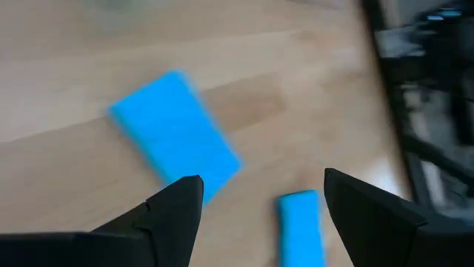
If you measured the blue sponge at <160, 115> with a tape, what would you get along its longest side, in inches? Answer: Around 4.0 inches, longest side.
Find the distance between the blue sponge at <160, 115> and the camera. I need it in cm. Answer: Approximately 18.3 centimeters.
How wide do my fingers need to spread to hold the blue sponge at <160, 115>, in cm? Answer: Something like 6.3 centimeters.
